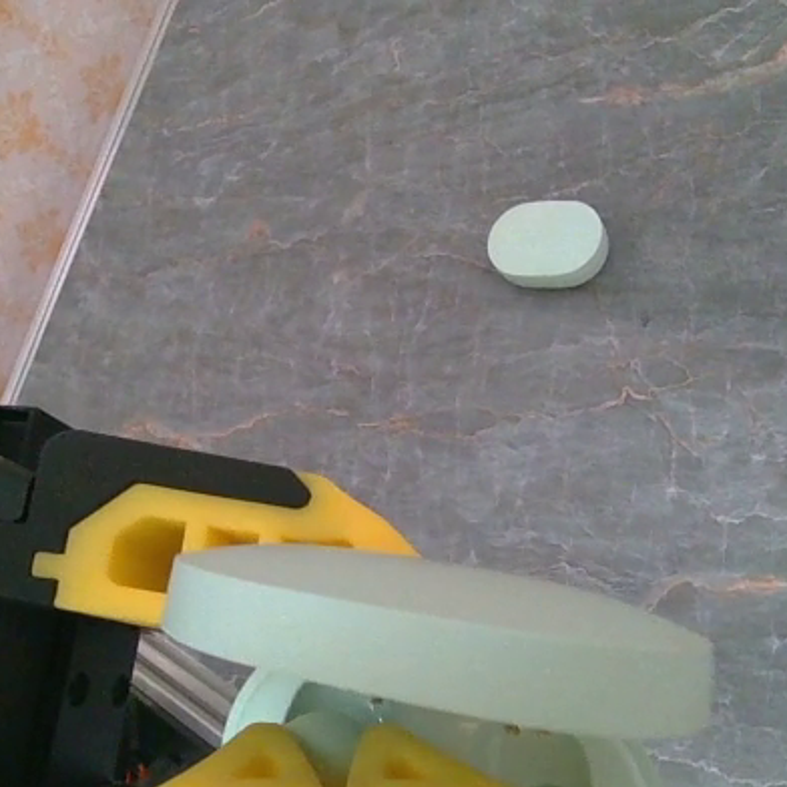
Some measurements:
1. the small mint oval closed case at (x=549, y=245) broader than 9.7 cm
nope
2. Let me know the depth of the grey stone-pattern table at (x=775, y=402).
35.3 cm
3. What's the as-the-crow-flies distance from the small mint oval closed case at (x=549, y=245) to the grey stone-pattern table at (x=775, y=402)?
13.0 cm
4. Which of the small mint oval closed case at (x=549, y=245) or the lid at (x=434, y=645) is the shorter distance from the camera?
the lid
